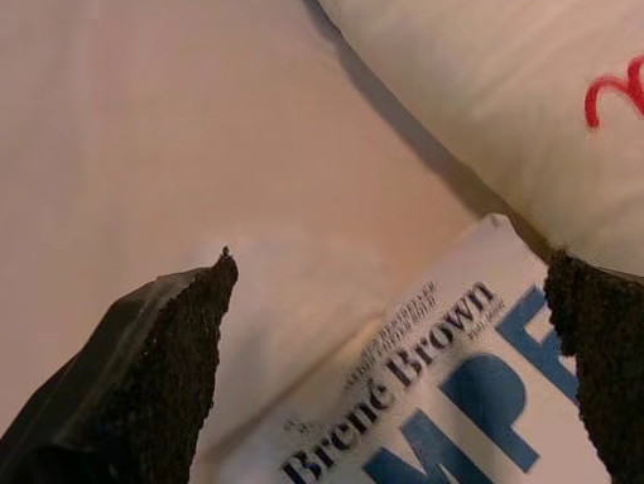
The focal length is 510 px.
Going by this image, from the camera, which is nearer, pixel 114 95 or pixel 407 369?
pixel 407 369

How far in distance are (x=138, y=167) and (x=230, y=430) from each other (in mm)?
140

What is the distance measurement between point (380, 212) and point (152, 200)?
11.0 cm

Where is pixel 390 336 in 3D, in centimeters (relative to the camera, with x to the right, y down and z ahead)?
(2.6, 3.6, 19.3)

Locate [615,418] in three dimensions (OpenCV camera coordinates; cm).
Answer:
(4.8, 2.9, 8.1)

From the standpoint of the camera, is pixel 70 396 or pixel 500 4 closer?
pixel 70 396

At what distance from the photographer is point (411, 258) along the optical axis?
0.733 ft

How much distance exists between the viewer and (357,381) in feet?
0.618

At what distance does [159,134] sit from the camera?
0.269m

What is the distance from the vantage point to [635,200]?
0.525ft

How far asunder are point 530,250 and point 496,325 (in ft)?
0.113

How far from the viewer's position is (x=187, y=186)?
0.825 feet

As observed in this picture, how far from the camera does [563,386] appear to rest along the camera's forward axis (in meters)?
0.179

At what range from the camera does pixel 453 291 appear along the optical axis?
19.6cm

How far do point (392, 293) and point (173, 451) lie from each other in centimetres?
14.5

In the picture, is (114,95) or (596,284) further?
(114,95)

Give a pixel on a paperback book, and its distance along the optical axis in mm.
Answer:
(443, 445), 175 mm

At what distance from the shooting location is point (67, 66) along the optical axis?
0.300 m
